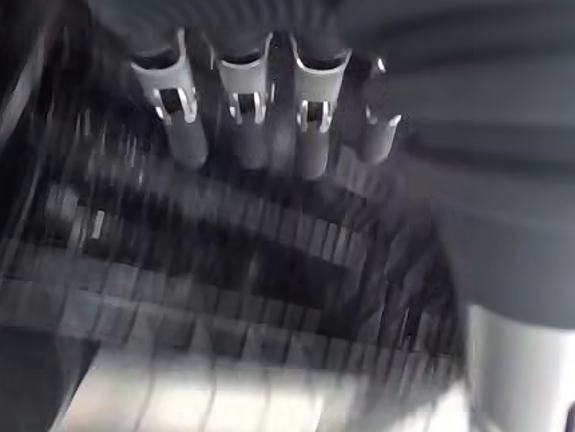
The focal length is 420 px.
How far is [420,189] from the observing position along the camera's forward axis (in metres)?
0.069

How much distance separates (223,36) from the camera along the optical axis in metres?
0.110

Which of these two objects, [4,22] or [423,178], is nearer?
[423,178]

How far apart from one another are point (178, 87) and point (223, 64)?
16 mm

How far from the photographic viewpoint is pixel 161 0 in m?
0.077

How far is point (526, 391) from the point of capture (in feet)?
0.257

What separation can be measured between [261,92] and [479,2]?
0.357 ft

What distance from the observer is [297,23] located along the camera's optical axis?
79 mm

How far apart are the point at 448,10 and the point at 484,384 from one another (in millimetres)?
81

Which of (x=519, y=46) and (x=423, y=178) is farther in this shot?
(x=423, y=178)

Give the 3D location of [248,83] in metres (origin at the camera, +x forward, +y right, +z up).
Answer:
(0.141, -0.013, 0.043)

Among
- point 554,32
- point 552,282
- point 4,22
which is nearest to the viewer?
point 554,32

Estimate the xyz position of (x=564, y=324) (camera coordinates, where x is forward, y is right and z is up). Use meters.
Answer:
(0.070, 0.049, -0.019)

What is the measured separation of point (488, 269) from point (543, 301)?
0.46 inches

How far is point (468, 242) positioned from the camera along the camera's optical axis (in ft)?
0.215

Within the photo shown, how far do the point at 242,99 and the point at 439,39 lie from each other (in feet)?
0.342

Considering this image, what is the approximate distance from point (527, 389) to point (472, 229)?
3.9cm

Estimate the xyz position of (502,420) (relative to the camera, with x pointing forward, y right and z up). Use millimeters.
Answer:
(114, 62, -59)

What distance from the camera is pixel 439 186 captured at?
0.065 m

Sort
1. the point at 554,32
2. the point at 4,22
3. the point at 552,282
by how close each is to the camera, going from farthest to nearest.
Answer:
1. the point at 4,22
2. the point at 552,282
3. the point at 554,32

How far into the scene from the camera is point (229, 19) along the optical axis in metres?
0.078

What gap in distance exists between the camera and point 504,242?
0.062 metres
